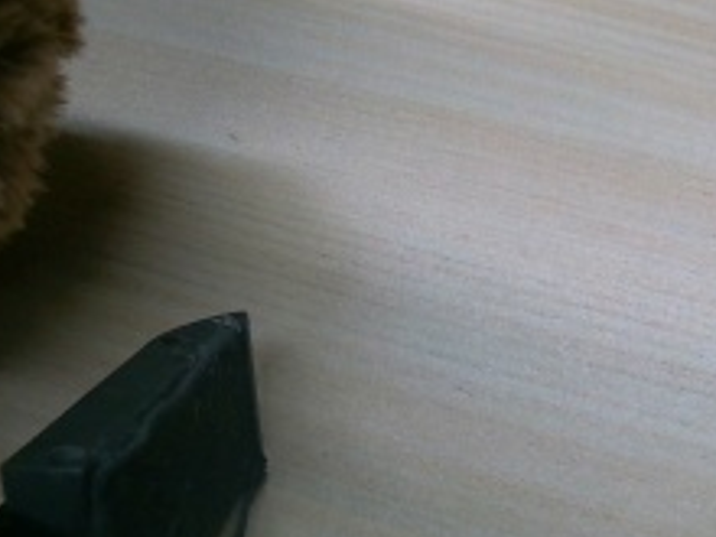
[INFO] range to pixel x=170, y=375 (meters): 0.07
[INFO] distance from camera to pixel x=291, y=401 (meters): 0.11
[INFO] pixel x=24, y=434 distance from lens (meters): 0.11
